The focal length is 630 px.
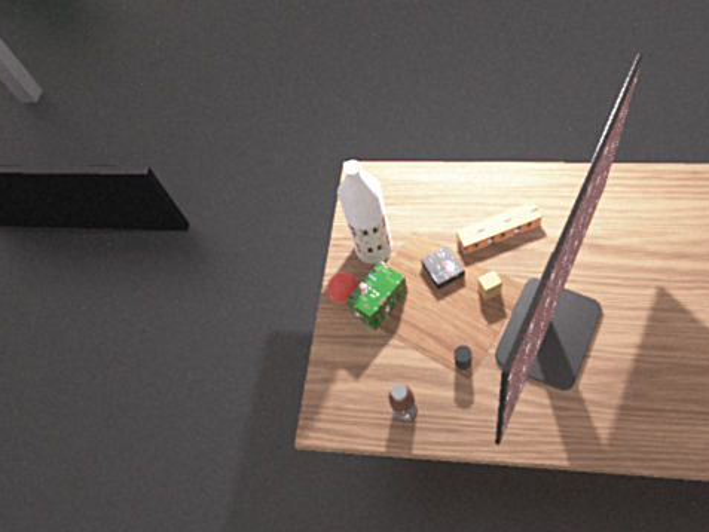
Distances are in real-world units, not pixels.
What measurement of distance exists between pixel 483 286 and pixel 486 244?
13.8 centimetres

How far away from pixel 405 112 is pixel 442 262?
4.159ft

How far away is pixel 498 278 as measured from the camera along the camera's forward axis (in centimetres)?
134.7

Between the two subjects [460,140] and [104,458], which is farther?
[460,140]

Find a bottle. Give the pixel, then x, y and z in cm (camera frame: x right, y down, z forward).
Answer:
(403, 403), at (9.3, 25.9, 119.8)

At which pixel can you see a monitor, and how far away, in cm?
(572, 305), 133.1 cm

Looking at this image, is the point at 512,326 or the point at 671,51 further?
the point at 671,51

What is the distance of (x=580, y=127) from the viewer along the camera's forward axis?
234.2 centimetres

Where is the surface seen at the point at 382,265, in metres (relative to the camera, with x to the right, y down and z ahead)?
(0.063, -0.002, 1.383)

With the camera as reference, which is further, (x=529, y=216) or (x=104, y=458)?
(x=104, y=458)

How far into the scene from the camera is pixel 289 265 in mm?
2258

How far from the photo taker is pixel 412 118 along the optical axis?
2.501 meters

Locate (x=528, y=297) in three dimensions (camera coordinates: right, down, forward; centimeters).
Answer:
(37.9, 7.0, 135.7)

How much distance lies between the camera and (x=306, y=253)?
2270 mm

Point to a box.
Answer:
(498,228)

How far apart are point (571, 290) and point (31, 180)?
1.844 m

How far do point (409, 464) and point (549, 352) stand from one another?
28.77 inches

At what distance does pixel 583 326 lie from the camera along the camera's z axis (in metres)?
1.305

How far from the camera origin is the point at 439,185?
1554 mm

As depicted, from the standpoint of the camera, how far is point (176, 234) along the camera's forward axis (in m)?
2.409
